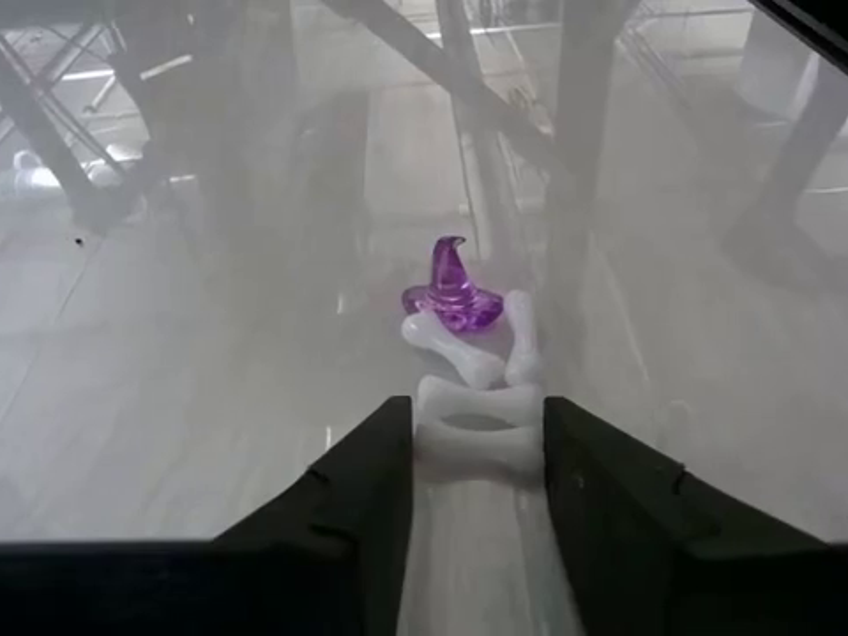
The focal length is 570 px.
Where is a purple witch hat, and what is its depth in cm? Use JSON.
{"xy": [467, 306], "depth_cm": 12.8}
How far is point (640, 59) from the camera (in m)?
0.220
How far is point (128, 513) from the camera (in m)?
0.105
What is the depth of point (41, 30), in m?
0.293
